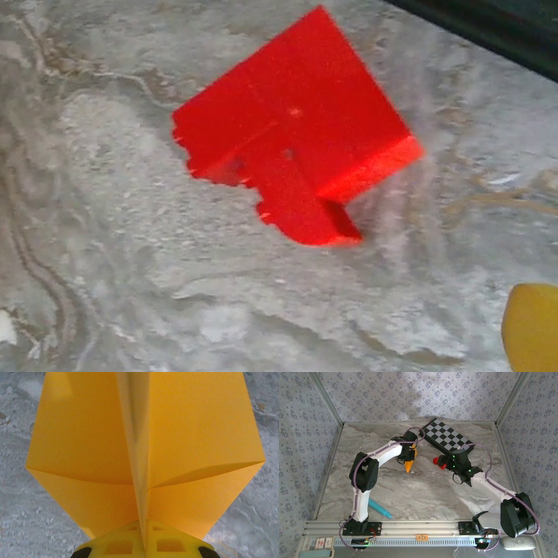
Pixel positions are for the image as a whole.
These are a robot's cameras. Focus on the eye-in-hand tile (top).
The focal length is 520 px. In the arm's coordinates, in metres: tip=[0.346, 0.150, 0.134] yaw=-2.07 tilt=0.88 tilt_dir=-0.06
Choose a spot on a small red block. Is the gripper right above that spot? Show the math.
Small red block: pixel (297, 131)
Spot straight below the gripper: (394, 302)
Offset right in the image ≈ -0.021 m
Offset up in the image ≈ 0.061 m
Image right, in the arm's axes = (cos(yaw), sin(yaw)) = (cos(-2.07), sin(-2.07)) = (-0.479, -0.878)
Image up, in the arm's axes = (-sin(yaw), cos(yaw)) = (0.878, -0.479)
Move = offset right * image right + offset up * image up = -0.021 * (-0.479, -0.878) + 0.061 * (0.878, -0.479) = (0.064, -0.011) m
Goal = tip + move = (0.346, 0.150) + (0.064, -0.011) = (0.410, 0.139) m
Distance to move = sqrt(0.064^2 + (-0.011)^2) = 0.065 m
Lined up (within 0.02 m)? 0.065 >= 0.02, so no
